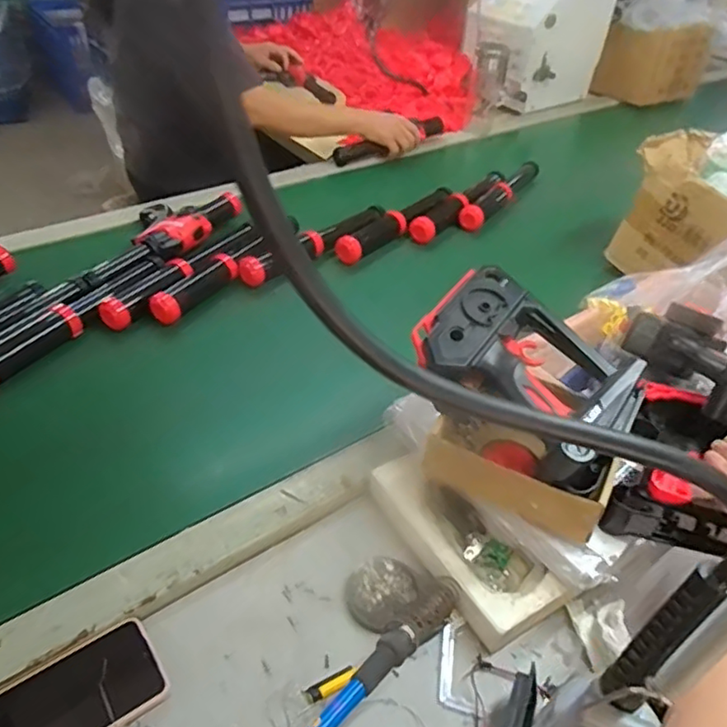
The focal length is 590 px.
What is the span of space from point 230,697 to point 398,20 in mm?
1647

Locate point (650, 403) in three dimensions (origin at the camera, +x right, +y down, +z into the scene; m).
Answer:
(0.304, 0.043, 0.634)

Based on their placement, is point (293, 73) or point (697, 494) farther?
point (293, 73)

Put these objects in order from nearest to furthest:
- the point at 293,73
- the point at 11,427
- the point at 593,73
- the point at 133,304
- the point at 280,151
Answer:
1. the point at 11,427
2. the point at 133,304
3. the point at 280,151
4. the point at 293,73
5. the point at 593,73

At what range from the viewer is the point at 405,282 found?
987 mm

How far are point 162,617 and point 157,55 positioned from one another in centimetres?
116.4

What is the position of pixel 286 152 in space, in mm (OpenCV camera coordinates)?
(-163, -445, 1257)

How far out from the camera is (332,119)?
1271 millimetres

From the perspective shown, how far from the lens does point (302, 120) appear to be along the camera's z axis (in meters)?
1.238

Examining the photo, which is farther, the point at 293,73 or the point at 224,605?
the point at 293,73

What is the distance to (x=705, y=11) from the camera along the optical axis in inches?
64.22

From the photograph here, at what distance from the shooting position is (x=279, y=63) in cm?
154.4

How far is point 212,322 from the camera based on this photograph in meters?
0.845

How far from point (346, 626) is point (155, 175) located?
4.162 feet

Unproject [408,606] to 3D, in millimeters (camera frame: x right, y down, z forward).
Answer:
(41, 222, 539)

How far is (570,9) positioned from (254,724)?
1625mm

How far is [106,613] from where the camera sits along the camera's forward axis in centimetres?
50.3

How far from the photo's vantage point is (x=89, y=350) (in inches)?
30.00

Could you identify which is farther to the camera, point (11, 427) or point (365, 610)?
point (11, 427)

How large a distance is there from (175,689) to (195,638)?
4.3 cm

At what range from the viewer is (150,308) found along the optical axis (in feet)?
2.626

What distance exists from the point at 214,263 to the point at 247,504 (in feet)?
1.345

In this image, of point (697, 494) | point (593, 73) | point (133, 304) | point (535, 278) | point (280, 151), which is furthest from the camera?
point (593, 73)
